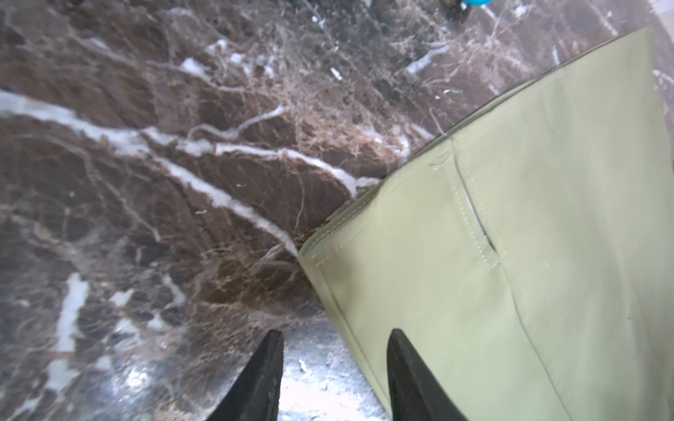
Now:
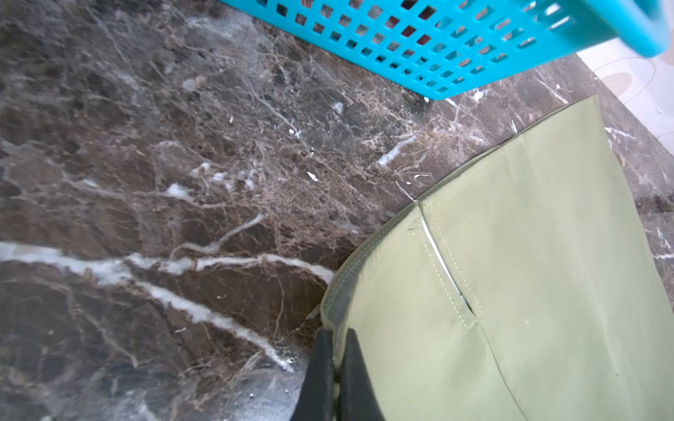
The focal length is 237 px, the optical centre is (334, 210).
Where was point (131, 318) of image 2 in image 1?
[151, 192]
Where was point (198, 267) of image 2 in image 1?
[217, 152]
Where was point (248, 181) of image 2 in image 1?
[267, 68]
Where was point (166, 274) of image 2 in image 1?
[184, 153]
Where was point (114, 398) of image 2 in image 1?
[139, 266]
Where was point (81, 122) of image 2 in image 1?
out of view
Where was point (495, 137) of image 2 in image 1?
[533, 61]
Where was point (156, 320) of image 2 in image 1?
[176, 198]
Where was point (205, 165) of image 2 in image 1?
[222, 43]
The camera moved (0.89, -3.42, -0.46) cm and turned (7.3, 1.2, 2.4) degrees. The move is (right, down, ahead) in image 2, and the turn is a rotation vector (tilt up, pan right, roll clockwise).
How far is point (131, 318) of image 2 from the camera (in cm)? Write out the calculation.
Same point in image 1: (151, 192)
Lens distortion: small, but non-square pixels can throw off triangulation
Estimated depth ≈ 10.0 cm
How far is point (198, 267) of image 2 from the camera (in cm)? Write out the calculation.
Same point in image 1: (217, 152)
Lens distortion: small
Corrected for the turn = (217, 152) rotated by (-7.3, -1.2, -2.4) degrees = (212, 188)
Disparity in y = 188 - 267 = -79 px
Pixels from centre = 188 - 210 = -22 px
Depth = (focal length * move down - pixels from centre * move ahead) / disparity = (237 * (-3.42) - (-22) * (-0.46)) / (-79) = (-810.54 - 10.12) / (-79) = -820.66 / (-79) = 10.4 cm
